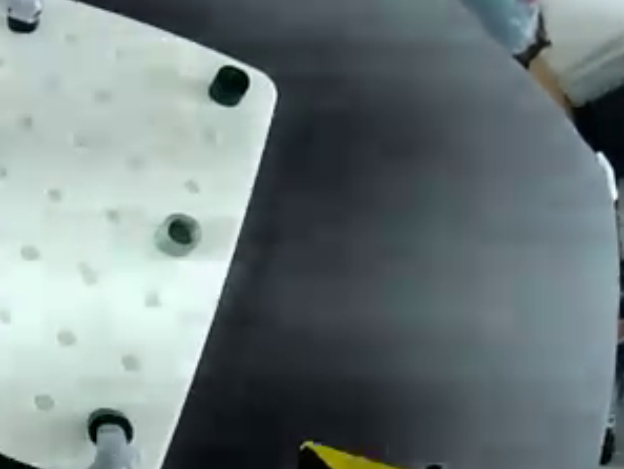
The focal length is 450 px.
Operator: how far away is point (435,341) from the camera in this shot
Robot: Roughly 0.193 meters.
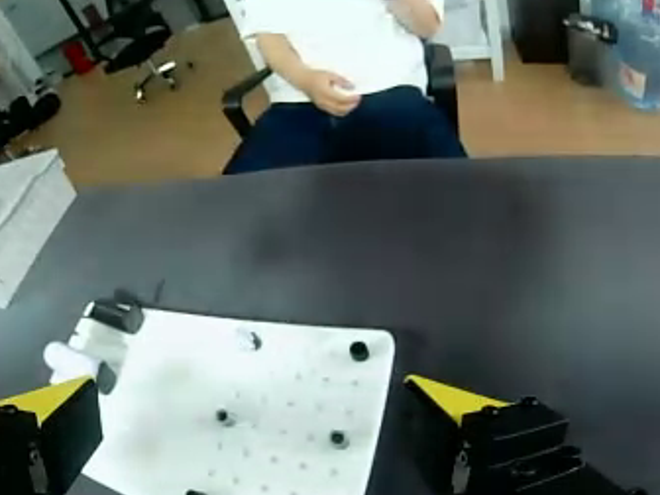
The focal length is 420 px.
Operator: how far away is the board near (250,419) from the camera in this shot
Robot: Roughly 0.260 meters.
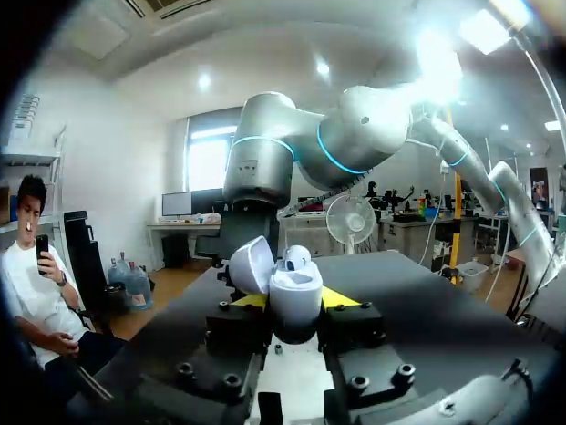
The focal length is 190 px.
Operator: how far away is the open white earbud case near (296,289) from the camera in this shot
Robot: Roughly 0.086 meters.
